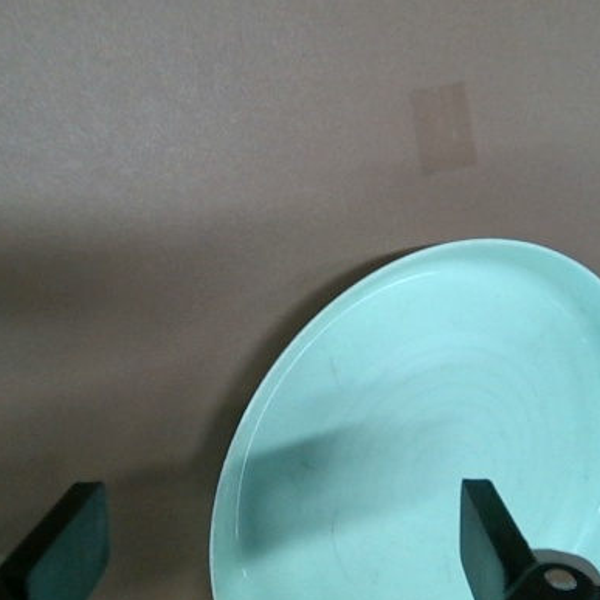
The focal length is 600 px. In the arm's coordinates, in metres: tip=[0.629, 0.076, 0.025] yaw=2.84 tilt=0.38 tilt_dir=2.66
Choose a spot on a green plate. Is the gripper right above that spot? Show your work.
Green plate: pixel (482, 357)
Spot straight below the gripper: (254, 449)
Offset right in the image: about 0.089 m
Offset up in the image: about 0.018 m
Image right, in the arm's axes = (cos(yaw), sin(yaw)) = (cos(2.84), sin(2.84)) = (-0.955, 0.297)
Image up, in the arm's axes = (-sin(yaw), cos(yaw)) = (-0.297, -0.955)
Move = offset right * image right + offset up * image up = 0.089 * (-0.955, 0.297) + 0.018 * (-0.297, -0.955) = (-0.090, 0.009) m
Goal = tip + move = (0.629, 0.076) + (-0.090, 0.009) = (0.539, 0.085) m
Distance to move = sqrt((-0.090)^2 + 0.009^2) = 0.090 m
Lined up (within 0.02 m)? 0.090 >= 0.02, so no
